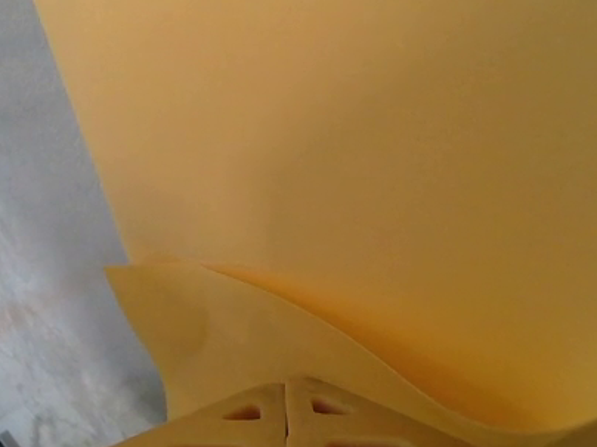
the surface at [157, 273] depth value ... 11cm
the surface at [285, 285] depth from viewpoint ... 8cm
estimated depth of the surface at [269, 241] ... 8cm
est. distance the surface at [285, 285] to the surface at [414, 217] ... 3cm
depth at the surface at [414, 217] ... 6cm
the surface at [52, 219] depth (from camera) ... 15cm
distance between the surface at [157, 273] and the surface at [449, 396] ... 6cm
